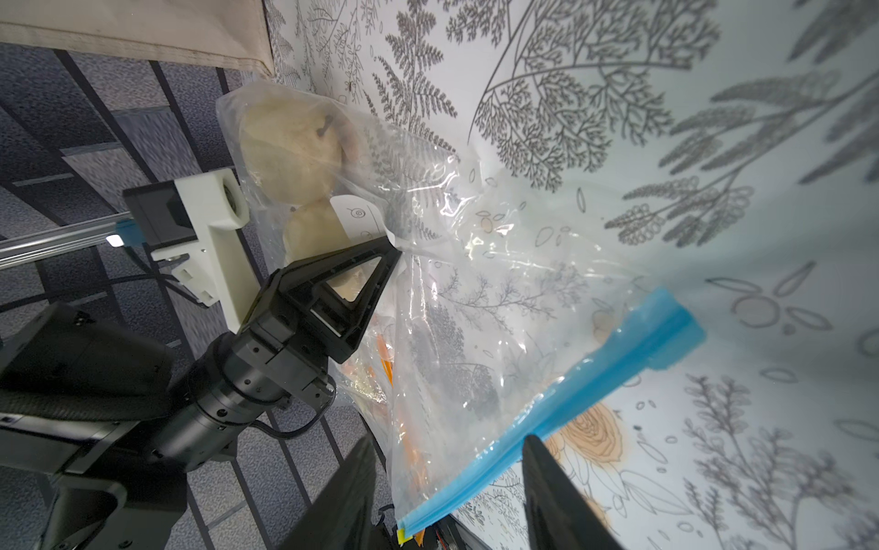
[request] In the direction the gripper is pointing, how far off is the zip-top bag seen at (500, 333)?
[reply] around 7.5 cm
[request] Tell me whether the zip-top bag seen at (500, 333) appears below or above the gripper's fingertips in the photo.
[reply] above
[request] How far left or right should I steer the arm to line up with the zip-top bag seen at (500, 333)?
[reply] right by 2.9 cm
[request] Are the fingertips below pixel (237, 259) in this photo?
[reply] yes
